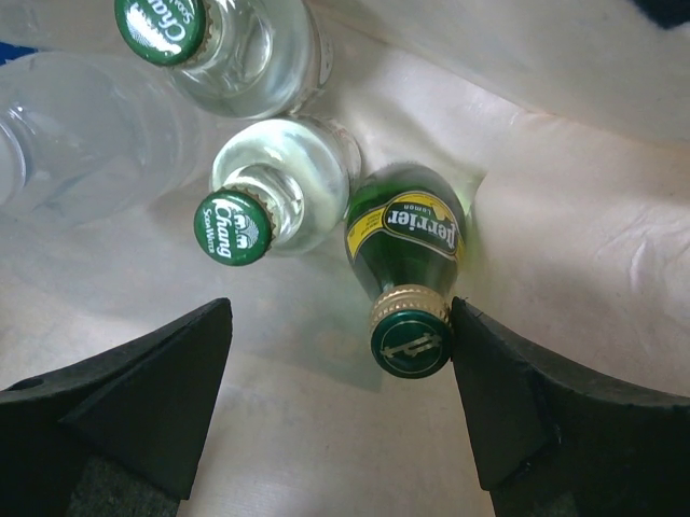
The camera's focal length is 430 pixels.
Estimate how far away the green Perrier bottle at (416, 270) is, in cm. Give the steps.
True size ≈ 4.4 cm
Edges: (355, 270), (457, 270)
Apparent size = 457 − 355 = 102 px
Depth = focal length × true size / apparent size = 430 × 4.4 / 102 = 18.5 cm
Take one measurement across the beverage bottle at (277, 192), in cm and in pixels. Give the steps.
True size ≈ 6.2 cm
Edges: (212, 169), (342, 215)
Apparent size = √((342 − 212)² + (215 − 169)²) = 138 px
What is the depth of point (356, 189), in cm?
23.3
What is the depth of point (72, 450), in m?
0.067
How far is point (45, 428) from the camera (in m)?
0.062
